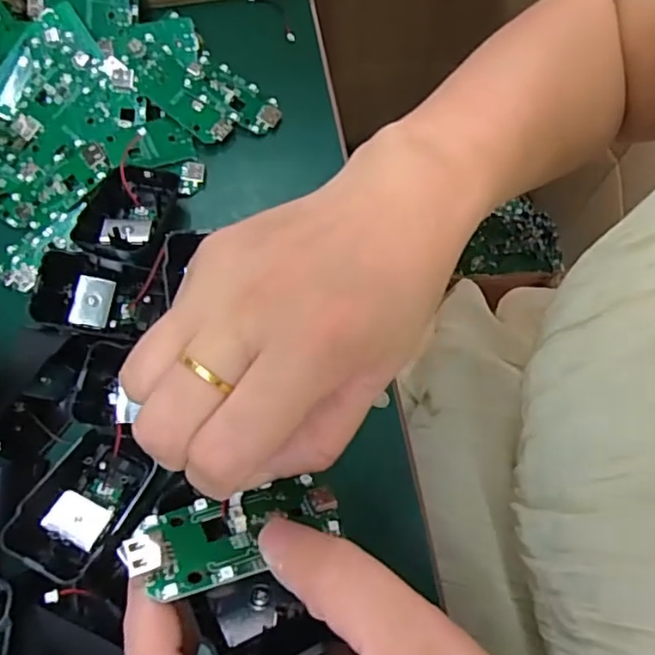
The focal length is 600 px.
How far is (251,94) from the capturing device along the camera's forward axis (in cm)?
39.6

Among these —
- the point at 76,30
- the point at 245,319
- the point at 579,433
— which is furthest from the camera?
the point at 76,30

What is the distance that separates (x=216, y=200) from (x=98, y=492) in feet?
0.616

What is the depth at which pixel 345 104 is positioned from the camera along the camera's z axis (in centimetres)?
83.7

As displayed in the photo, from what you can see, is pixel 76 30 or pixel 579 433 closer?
pixel 579 433

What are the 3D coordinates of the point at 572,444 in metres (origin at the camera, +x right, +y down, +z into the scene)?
(0.080, 0.038, 0.195)

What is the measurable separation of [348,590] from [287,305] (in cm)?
7.5

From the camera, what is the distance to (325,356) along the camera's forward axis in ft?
0.524

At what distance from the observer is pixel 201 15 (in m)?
0.426

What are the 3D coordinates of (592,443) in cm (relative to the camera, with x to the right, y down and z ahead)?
(8.3, 3.6, 18.7)

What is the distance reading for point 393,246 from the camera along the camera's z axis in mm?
180

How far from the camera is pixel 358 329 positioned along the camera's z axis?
16.4 cm

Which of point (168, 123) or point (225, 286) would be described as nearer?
point (225, 286)

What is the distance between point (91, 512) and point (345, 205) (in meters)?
0.205

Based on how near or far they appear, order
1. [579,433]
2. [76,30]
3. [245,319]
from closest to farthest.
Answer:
[245,319] < [579,433] < [76,30]

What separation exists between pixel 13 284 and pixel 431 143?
0.871 feet

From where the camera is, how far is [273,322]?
0.160 meters

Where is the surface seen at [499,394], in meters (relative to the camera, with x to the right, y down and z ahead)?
(0.095, 0.037, 0.330)

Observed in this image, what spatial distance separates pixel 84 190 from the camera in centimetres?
36.1

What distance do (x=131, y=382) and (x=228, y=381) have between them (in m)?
0.034

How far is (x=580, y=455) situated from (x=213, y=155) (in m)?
0.293

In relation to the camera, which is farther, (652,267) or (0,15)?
(0,15)

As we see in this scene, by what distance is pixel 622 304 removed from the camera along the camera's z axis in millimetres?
199
